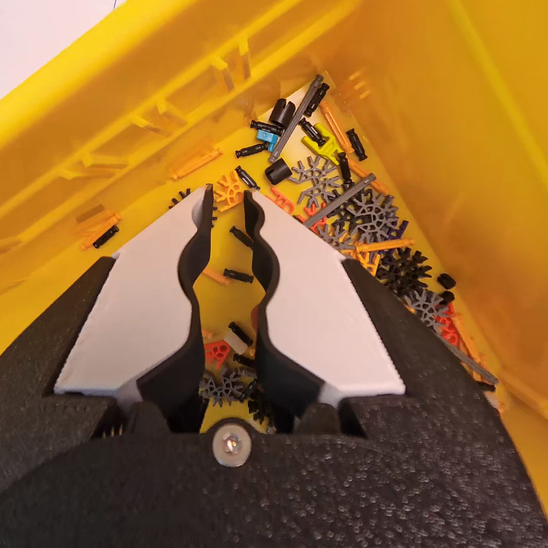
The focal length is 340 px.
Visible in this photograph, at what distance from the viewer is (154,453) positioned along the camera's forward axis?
5.3cm

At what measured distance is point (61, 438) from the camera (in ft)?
0.185

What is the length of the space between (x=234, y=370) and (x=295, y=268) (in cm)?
10.0

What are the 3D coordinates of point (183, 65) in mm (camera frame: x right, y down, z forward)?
(-20, -45, 65)

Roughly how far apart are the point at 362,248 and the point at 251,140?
2.72 inches

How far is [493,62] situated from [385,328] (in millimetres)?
61

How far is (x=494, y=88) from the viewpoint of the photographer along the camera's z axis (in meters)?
0.077

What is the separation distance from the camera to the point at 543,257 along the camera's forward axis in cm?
10.3

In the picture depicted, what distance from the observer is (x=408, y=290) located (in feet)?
0.543

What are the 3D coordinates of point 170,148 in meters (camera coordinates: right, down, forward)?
(-0.036, -0.044, 0.108)

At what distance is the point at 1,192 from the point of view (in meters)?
0.069

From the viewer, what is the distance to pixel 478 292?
0.506 ft

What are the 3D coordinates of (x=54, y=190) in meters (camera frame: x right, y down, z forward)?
(-0.061, -0.023, 0.084)

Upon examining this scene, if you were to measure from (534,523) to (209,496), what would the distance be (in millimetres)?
46

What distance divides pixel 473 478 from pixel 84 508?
0.057 m

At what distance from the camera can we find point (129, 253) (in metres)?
0.093

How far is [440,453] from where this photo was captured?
2.48 inches
